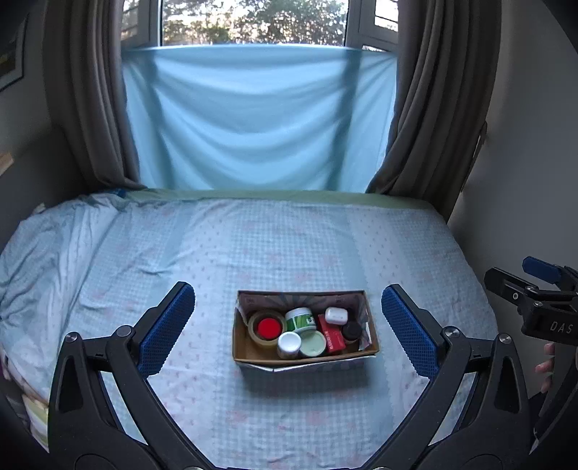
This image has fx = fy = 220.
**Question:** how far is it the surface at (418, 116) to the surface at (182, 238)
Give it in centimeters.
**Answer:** 100.6 cm

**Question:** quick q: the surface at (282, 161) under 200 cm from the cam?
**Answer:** yes

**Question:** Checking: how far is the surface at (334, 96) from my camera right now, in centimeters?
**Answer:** 87.3 cm

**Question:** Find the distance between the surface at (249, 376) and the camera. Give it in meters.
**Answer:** 0.429 m

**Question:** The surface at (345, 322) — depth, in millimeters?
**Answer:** 499 mm

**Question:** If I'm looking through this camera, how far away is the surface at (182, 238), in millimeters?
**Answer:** 726 mm

